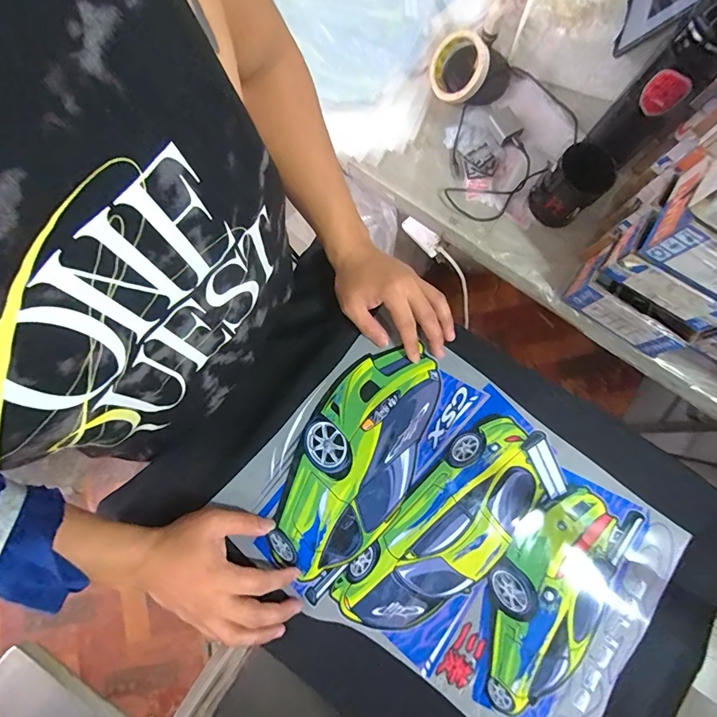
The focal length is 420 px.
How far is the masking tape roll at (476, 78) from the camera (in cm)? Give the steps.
Edges: (460, 29), (460, 103)
Real span ≈ 11.9 cm
Span in the image = 103 − 29 = 74 px
Depth = focal length × real span ÷ span in the image = 420 × 11.9 ÷ 74 = 67.5 cm
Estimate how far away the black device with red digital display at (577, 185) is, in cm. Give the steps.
Edges: (604, 151), (539, 222)
Real span ≈ 14.4 cm
Span in the image = √((604 − 539)² + (222 − 151)²) = 96 px
Depth = focal length × real span ÷ span in the image = 420 × 14.4 ÷ 96 = 63.0 cm
